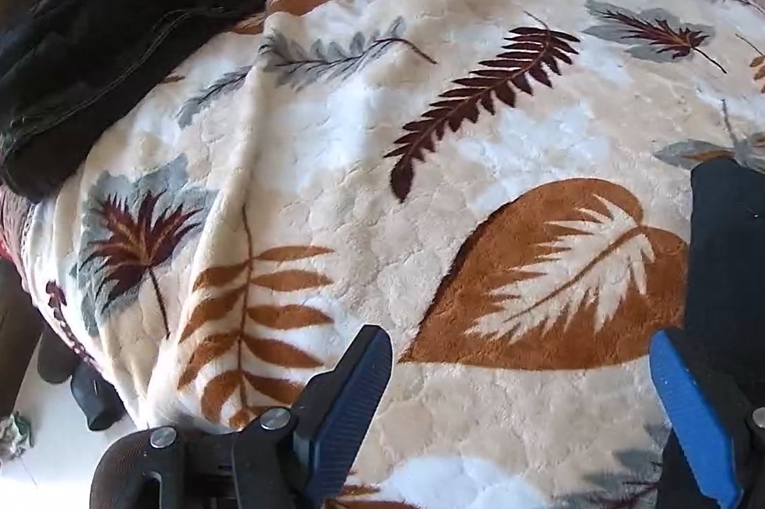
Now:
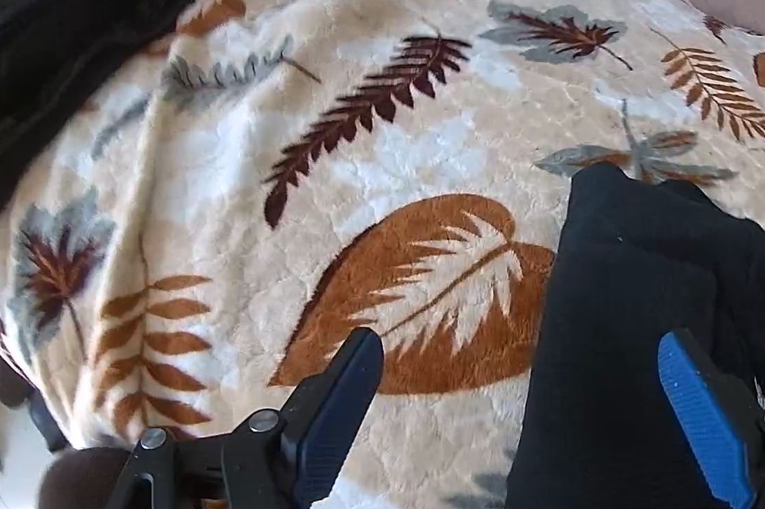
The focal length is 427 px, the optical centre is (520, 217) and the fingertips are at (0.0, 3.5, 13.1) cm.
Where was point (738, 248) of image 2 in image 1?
out of view
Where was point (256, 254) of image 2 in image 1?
[385, 226]
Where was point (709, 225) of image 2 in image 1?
out of view
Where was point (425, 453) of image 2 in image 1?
[568, 429]
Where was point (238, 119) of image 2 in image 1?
[352, 93]
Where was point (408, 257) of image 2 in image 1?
[546, 236]
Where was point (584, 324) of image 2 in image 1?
[725, 300]
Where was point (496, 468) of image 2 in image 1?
[637, 444]
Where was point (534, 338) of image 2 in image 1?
[671, 316]
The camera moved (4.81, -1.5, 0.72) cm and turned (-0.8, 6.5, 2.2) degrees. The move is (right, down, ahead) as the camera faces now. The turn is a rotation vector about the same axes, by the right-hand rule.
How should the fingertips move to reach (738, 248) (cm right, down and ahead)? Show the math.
In image 1: out of view, so can't triangulate
Estimated depth ≈ 19.9 cm
Right of the camera ≈ 11.2 cm
Down from the camera ≈ 1.6 cm
Offset = (right, down, depth) - fingertips = (11.2, 1.6, 19.9) - (0.0, 3.5, 13.1) = (11.2, -1.9, 6.8) cm
Between the fingers? no
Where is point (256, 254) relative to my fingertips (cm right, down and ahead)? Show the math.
In image 1: (385, 226)
Lens distortion: too large to triangulate
Estimated depth ≈ 19.7 cm
Right of the camera ≈ -14.2 cm
Down from the camera ≈ 2.0 cm
Offset = (right, down, depth) - fingertips = (-14.2, 2.0, 19.7) - (0.0, 3.5, 13.1) = (-14.2, -1.5, 6.6) cm
Between the fingers? no
